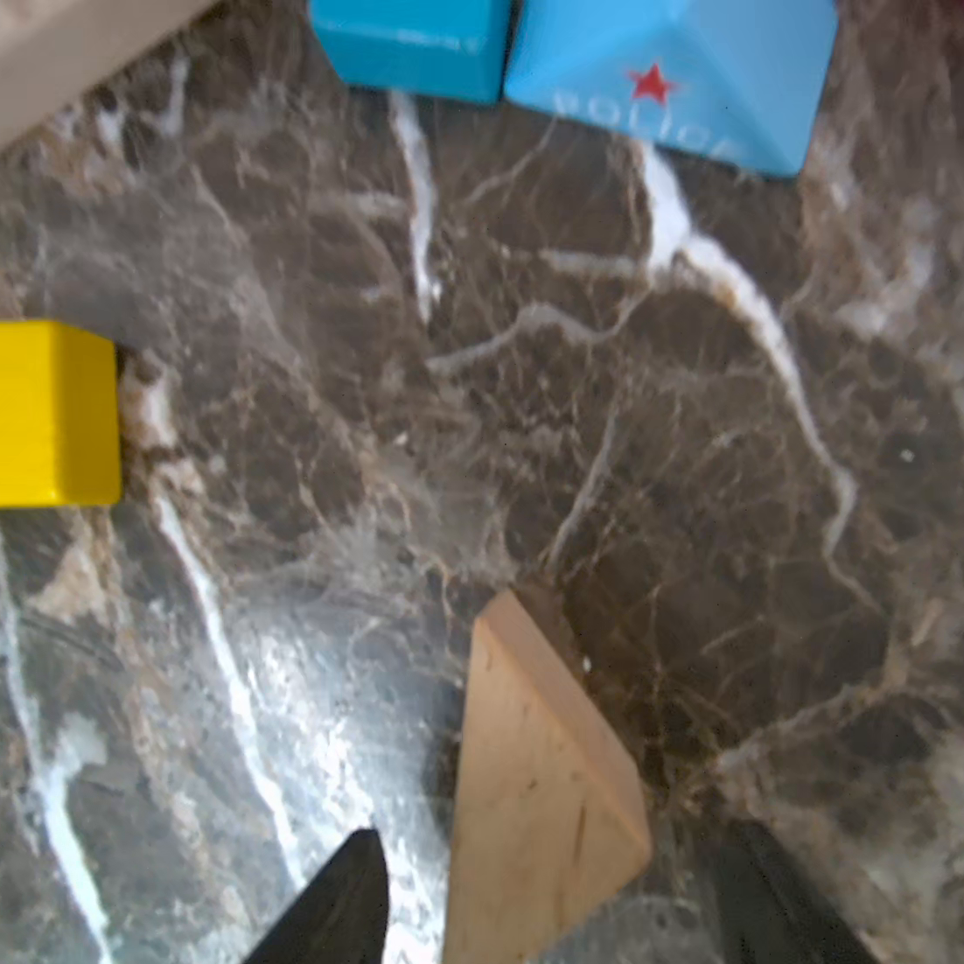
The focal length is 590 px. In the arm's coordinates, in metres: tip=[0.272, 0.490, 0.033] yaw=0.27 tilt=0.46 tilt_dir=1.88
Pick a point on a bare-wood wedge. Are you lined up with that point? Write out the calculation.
Bare-wood wedge: pixel (538, 772)
Spot straight below the gripper: (560, 856)
Offset right in the image ~ -0.002 m
Offset up in the image ~ 0.018 m
Image right, in the arm's axes = (cos(yaw), sin(yaw)) = (cos(0.27), sin(0.27)) = (0.964, 0.267)
Image up, in the arm's axes = (-sin(yaw), cos(yaw)) = (-0.267, 0.964)
Move = offset right * image right + offset up * image up = -0.002 * (0.964, 0.267) + 0.018 * (-0.267, 0.964) = (-0.007, 0.017) m
Target = tip + move = (0.272, 0.490) + (-0.007, 0.017) = (0.265, 0.507) m
Distance to move = sqrt((-0.007)**2 + 0.017**2) = 0.018 m
Lined up (within 0.02 m)? 0.018 < 0.02, so yes
